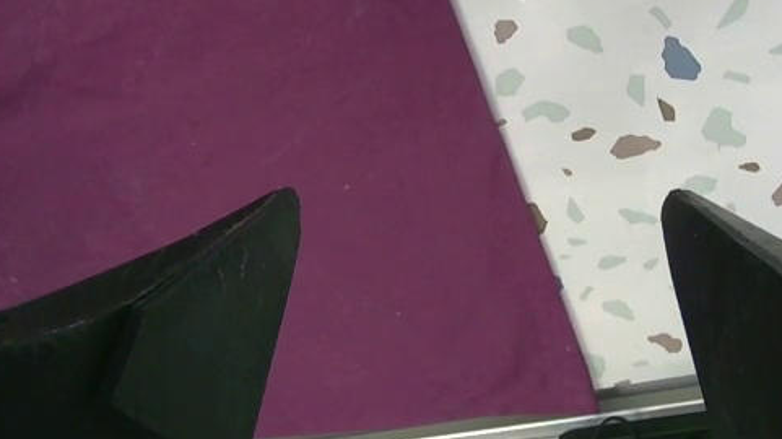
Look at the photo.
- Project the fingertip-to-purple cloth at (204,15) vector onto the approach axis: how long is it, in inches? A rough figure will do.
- about 5 inches
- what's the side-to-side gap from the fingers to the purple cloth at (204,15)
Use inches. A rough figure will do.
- left by 5 inches
